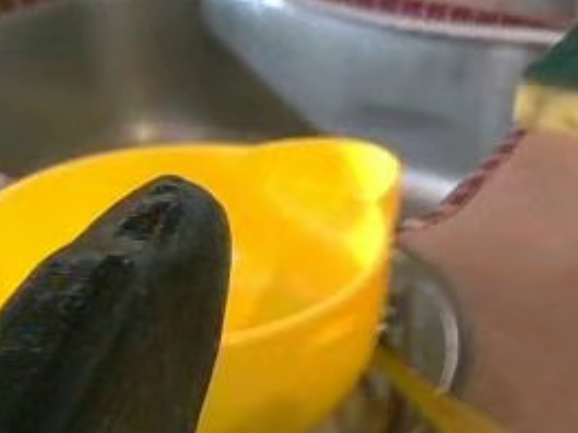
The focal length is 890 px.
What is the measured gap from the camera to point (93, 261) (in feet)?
0.262

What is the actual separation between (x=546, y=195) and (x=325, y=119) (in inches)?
13.43

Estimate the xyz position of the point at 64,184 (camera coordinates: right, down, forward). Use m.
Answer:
(-0.062, -0.009, 0.260)

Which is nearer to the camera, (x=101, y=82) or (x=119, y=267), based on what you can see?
(x=119, y=267)

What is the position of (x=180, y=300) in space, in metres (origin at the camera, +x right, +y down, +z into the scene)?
(-0.010, 0.008, 0.085)

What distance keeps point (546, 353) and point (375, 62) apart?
395mm

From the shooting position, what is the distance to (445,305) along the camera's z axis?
0.891ft

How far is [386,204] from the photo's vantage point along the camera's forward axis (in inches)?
9.46

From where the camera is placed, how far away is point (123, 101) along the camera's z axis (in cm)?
73.1

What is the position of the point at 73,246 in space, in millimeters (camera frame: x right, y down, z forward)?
(-20, 3, 85)

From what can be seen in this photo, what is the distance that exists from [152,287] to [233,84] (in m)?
0.652

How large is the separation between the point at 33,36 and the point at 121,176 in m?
0.439

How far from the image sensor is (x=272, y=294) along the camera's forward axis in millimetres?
268

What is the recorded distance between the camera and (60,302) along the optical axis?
0.074 meters

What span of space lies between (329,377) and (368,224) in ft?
0.199

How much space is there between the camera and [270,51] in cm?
68.9

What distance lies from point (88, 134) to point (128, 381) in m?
0.669

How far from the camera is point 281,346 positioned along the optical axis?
188 mm

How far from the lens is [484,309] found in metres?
0.296
